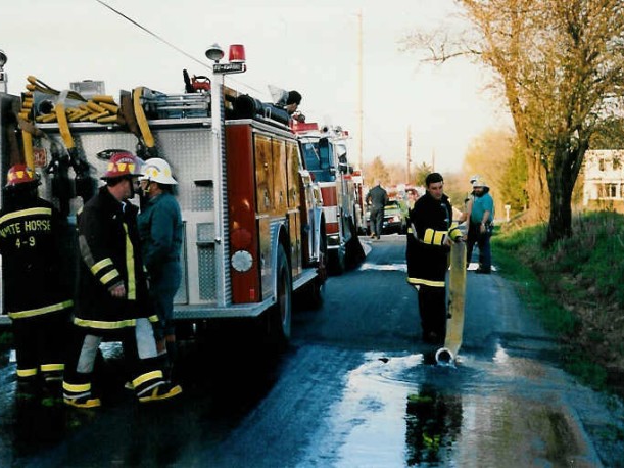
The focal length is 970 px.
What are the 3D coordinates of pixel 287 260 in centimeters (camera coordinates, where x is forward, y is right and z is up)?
(1098, -28, -29)

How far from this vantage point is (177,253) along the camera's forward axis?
850cm

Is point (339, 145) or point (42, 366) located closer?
point (42, 366)

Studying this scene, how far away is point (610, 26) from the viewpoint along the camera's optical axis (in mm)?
19309

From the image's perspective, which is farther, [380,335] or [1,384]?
[380,335]

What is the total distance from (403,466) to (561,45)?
51.3 feet

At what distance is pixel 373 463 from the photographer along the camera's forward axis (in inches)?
240

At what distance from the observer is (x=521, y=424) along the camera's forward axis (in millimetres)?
7073

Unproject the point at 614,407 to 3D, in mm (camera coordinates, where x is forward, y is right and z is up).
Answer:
(7780, 2414, -1382)

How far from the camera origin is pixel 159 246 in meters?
8.27

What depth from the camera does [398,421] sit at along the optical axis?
23.6 ft

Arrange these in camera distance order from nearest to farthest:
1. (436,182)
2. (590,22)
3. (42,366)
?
(42,366)
(436,182)
(590,22)

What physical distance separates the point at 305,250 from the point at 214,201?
3.90 meters

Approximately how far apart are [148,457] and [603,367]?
16.9 ft

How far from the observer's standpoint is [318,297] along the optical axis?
14.2 metres

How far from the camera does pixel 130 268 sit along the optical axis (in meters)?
7.75

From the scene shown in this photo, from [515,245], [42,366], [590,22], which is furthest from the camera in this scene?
[515,245]

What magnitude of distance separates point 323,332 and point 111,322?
4.33 meters

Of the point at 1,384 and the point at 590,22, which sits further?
the point at 590,22

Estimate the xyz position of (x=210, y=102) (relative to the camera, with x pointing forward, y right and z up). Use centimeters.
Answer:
(894, -93, 120)

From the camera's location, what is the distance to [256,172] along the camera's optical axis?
925 cm

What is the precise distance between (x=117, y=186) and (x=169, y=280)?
1072 millimetres

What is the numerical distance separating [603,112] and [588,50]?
1.99 metres
